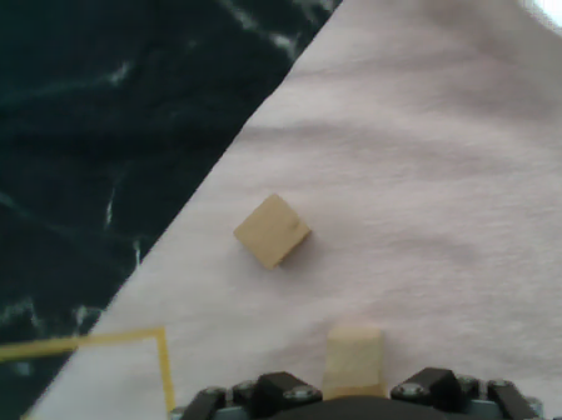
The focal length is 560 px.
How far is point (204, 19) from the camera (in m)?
0.335
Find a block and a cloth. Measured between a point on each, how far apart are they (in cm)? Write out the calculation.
Block: at (272, 230), depth ~ 30.7 cm
Cloth: at (433, 138), depth ~ 33.4 cm
Difference in the image plane ~ 10.6 cm
Depth difference = 33.4 - 30.7 = 2.7 cm
Straight-line distance = sqrt(difference in the image plane**2 + depth difference**2) = sqrt(10.6**2 + 2.7**2) = 10.9 cm
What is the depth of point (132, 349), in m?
0.336
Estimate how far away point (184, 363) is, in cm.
33.6
